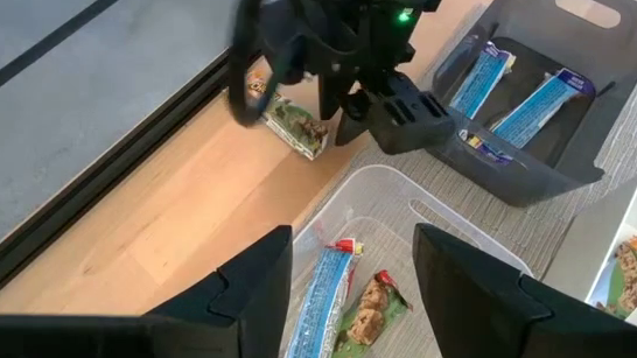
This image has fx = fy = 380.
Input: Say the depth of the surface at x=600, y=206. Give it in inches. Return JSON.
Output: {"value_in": 11.8}
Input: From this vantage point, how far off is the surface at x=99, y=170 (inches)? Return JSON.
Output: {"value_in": 12.8}
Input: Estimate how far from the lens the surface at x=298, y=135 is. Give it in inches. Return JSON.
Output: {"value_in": 13.8}
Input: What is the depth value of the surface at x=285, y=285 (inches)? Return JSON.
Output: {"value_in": 3.6}
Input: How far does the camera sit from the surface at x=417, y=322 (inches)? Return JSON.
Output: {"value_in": 11.7}
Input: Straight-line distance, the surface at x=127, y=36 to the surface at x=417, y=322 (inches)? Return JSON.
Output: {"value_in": 62.9}
